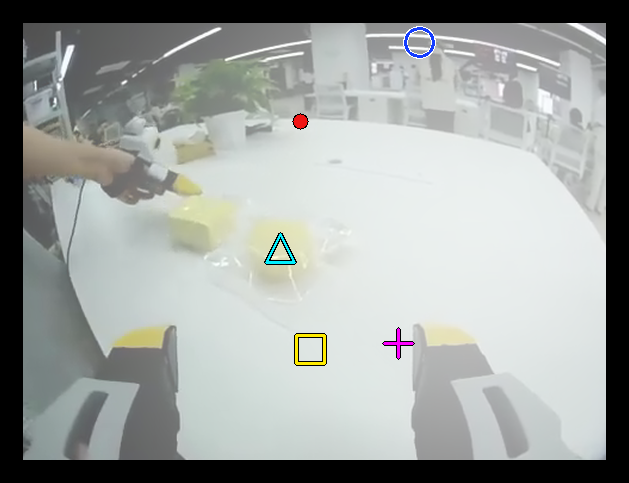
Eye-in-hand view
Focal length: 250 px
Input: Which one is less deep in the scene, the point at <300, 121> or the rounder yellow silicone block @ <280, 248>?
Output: the rounder yellow silicone block @ <280, 248>
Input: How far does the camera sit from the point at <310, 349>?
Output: 21.0 cm
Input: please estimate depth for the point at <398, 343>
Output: 20.7 cm
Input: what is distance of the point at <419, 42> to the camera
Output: 431.6 cm
